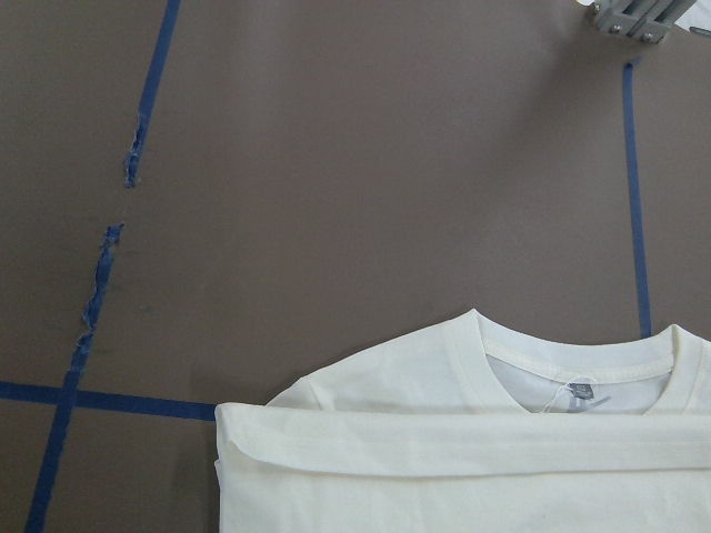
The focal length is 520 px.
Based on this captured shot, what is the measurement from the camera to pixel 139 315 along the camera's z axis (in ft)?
1.105

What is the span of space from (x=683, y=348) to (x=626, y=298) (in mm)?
57

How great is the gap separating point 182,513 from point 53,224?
205mm

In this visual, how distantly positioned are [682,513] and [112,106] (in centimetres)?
49.8

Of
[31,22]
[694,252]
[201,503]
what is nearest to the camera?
[201,503]

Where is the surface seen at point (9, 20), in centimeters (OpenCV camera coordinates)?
(-25.8, -18.6, 38.2)

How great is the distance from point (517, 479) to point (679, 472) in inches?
4.88

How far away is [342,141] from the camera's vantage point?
401mm

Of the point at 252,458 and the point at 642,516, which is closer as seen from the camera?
the point at 252,458

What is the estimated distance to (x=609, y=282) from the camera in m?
0.406

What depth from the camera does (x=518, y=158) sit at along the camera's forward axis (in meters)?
0.425

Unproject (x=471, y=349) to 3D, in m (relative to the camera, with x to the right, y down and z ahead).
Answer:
(0.082, 0.057, 0.367)

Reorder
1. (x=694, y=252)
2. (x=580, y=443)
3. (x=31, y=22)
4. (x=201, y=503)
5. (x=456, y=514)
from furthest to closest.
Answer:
1. (x=694, y=252)
2. (x=31, y=22)
3. (x=580, y=443)
4. (x=456, y=514)
5. (x=201, y=503)

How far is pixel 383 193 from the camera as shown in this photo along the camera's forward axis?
39.4 cm

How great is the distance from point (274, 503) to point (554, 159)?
339 mm

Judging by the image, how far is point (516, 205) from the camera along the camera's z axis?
0.411 meters

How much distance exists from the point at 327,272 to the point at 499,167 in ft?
0.555

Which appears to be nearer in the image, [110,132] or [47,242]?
[47,242]

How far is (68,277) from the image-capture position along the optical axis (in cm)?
33.6

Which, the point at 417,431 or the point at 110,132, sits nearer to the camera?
the point at 417,431

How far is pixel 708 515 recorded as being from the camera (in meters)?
0.360

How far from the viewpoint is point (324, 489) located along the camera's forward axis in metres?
0.325

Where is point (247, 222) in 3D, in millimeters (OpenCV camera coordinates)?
(-78, -33, 368)
